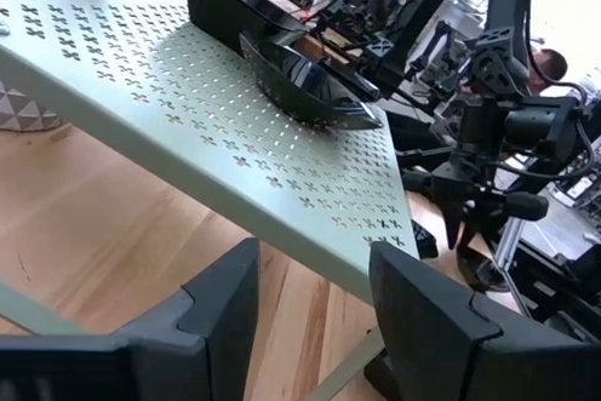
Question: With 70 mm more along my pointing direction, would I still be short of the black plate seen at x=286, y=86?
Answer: yes

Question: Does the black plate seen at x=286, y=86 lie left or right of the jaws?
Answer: Left, no doubt.

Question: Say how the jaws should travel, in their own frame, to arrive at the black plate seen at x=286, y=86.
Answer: Move the gripper 11 mm left, 36 mm up and 135 mm forward.

